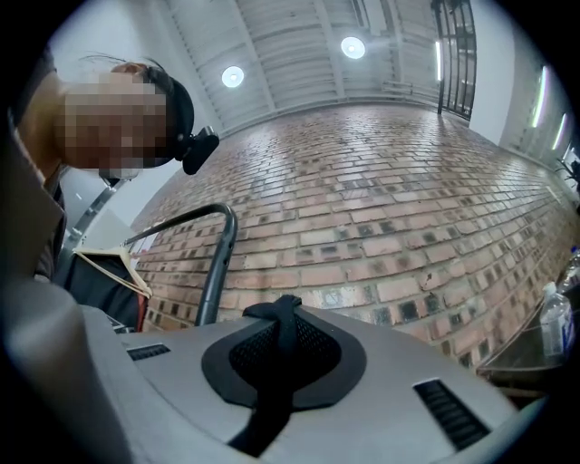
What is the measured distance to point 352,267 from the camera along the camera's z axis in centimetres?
33.9

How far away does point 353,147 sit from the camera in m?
0.76

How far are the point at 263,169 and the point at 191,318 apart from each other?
34.62 inches

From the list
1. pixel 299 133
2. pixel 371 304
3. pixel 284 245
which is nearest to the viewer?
pixel 371 304

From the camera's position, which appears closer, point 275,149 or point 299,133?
point 275,149

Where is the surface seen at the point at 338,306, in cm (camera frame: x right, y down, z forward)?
(11.4, 17.7, 29.2)

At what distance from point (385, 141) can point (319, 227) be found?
2.915 feet

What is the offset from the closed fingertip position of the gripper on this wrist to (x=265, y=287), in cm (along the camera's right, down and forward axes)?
(-6.4, 10.5, 26.2)

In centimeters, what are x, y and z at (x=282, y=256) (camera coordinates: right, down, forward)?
(-2.4, 7.7, 41.5)

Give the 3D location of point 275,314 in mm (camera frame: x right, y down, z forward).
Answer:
(-11, 60, 90)

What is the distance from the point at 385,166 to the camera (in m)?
0.56

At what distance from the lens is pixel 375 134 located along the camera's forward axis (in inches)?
33.48

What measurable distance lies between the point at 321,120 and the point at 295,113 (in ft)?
5.13

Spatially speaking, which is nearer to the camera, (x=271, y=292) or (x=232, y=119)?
(x=271, y=292)

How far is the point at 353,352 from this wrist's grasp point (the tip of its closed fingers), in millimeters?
69

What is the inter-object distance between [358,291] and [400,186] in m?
0.47

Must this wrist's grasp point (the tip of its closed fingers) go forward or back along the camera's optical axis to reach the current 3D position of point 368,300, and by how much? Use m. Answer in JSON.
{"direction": "forward", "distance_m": 0.173}

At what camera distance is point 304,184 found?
0.62 m

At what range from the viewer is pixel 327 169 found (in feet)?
2.14

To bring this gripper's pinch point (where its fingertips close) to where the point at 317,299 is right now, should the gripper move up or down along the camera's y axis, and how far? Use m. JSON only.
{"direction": "down", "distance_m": 0.114}

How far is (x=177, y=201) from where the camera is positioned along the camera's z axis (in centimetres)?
102.4

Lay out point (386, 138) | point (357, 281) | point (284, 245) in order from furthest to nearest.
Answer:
point (386, 138) > point (284, 245) > point (357, 281)

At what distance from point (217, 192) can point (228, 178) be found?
160mm

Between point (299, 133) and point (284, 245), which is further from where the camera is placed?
point (299, 133)

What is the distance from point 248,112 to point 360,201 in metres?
4.46

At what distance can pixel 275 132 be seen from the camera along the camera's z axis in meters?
1.53

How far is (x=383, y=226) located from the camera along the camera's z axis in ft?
1.26
